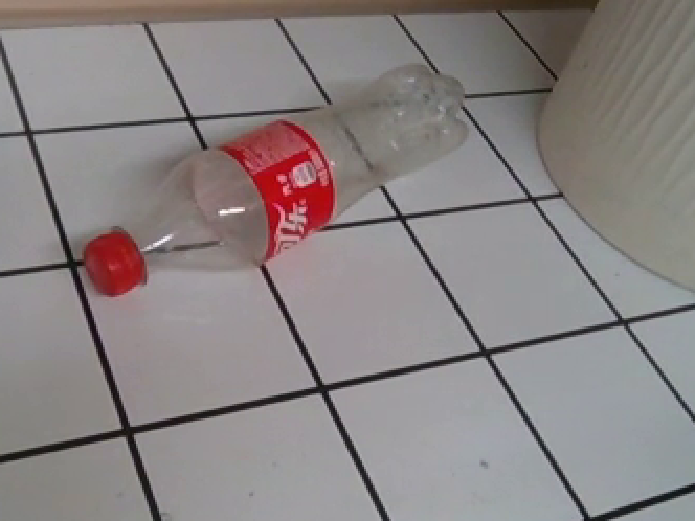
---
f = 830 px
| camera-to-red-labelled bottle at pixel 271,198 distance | 41.1cm. |
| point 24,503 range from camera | 31.9cm. |
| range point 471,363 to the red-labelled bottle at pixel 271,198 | 13.9cm. |
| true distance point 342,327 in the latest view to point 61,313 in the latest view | 14.4cm. |
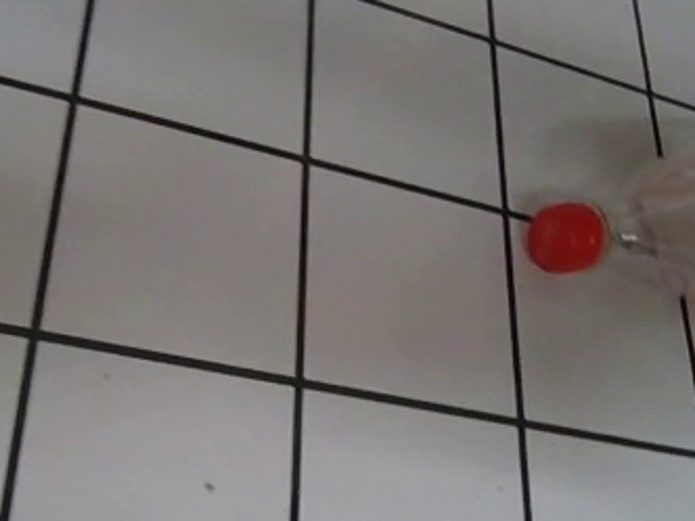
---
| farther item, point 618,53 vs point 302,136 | Point 618,53. |
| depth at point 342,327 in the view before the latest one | 43.7cm. |
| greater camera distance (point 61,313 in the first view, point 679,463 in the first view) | Point 679,463 in the first view. |
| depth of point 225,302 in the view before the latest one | 42.3cm. |
